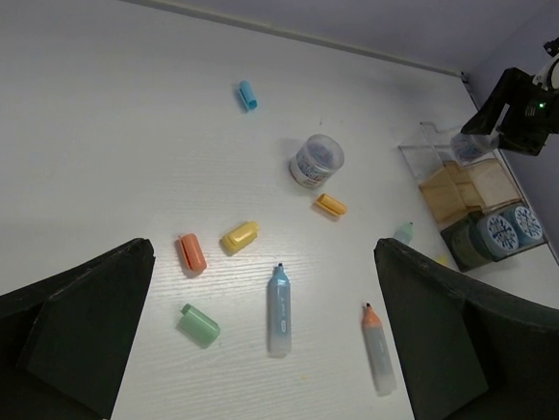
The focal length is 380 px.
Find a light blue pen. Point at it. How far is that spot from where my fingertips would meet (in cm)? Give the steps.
Where the fingertips would meet: pixel (263, 245), depth ≈ 14.9 cm
Light blue pen: pixel (280, 338), depth ≈ 41.2 cm
Forward = object depth - fingertip depth = 41.2 - 14.9 = 26.3 cm
Right of the fingertips ≈ 0.8 cm
Down from the fingertips ≈ 13.1 cm
Total distance = √(forward² + right² + down²) = √(26.3² + 0.8² + 13.1²) = 29.4 cm
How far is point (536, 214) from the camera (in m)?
0.787
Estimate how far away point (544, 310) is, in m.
0.076
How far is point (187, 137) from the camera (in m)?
0.489
